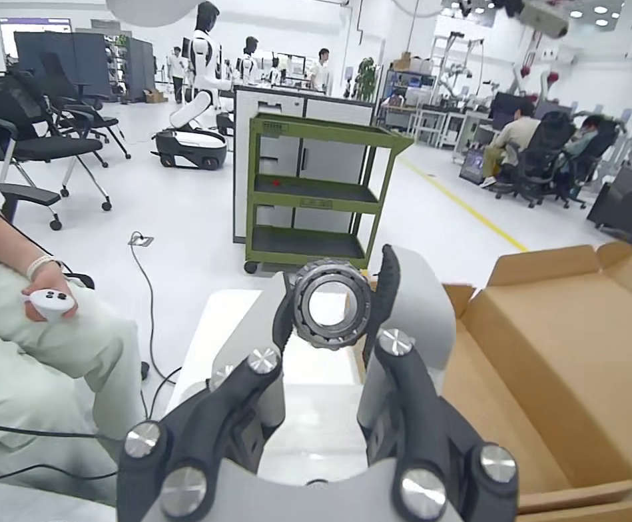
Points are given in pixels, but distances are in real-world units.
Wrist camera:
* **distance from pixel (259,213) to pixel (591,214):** 9.5 feet
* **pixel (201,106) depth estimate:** 10.2 feet
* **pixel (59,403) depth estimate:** 1.6 feet
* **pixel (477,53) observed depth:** 16.5 feet
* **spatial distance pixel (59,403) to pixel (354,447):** 1.6 feet
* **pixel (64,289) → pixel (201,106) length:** 10.0 feet
